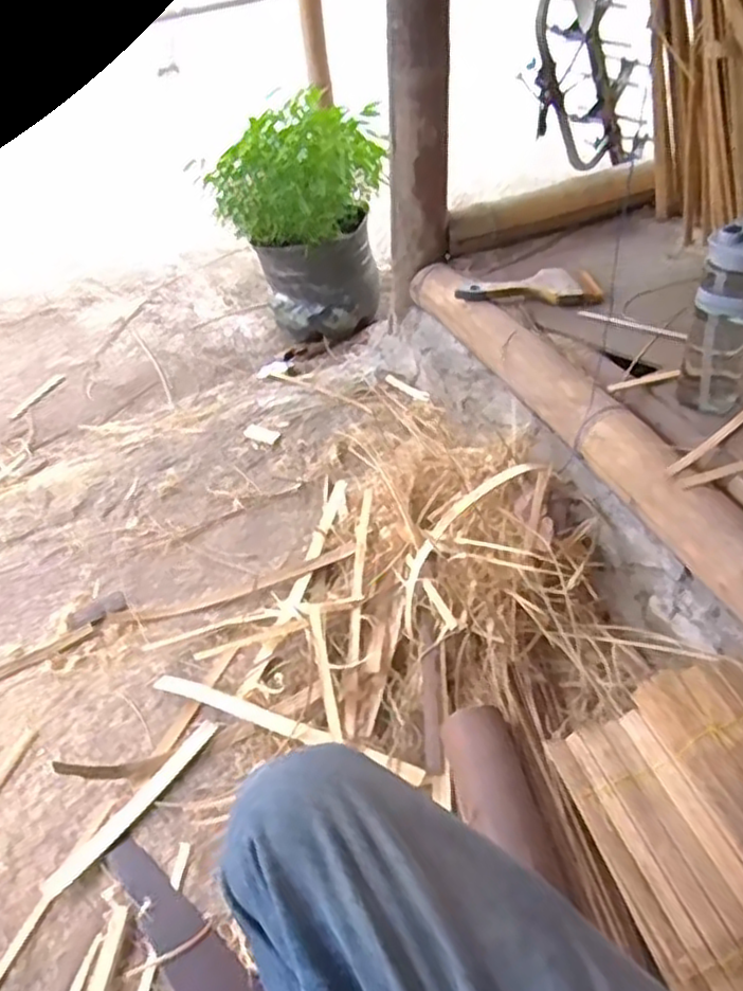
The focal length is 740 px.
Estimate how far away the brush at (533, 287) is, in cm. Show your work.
Opposite edges: (454, 291), (603, 291)
Actual size across the view ≈ 23.3 cm
Apparent size = 603 − 454 = 149 px
Depth = focal length × actual size / apparent size = 740 × 23.3 / 149 = 115.7 cm
